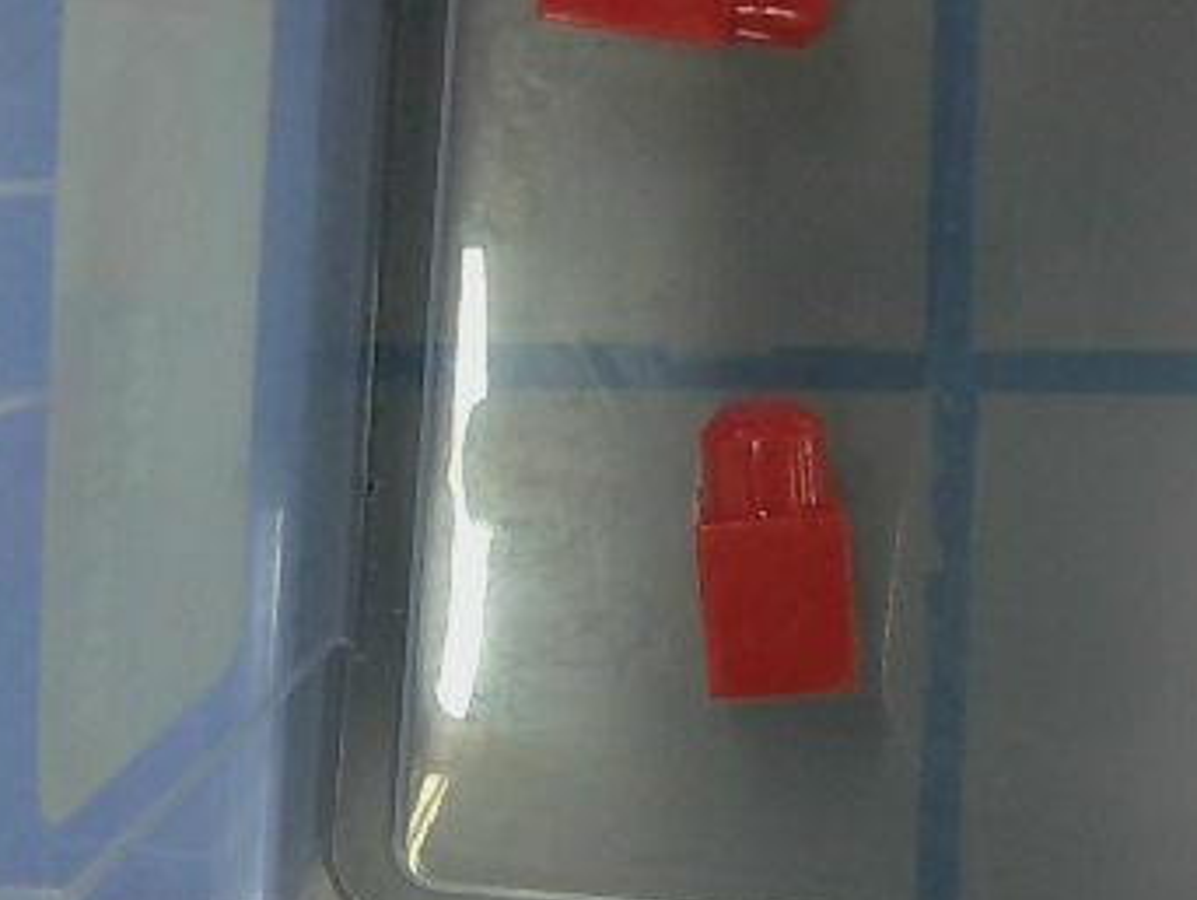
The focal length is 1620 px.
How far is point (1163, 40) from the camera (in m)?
0.347
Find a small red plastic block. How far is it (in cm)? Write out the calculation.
Pixel: (775, 523)
Endpoints: (764, 402), (783, 696)
Size in the image = sqrt((783 - 764)^2 + (696 - 402)^2) = 295 px
Actual size ≈ 6.0 cm
Depth = focal length * actual size / size in the image = 1620 * 6.0 / 295 = 32.9 cm
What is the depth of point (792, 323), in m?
0.359
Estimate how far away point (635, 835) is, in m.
0.377
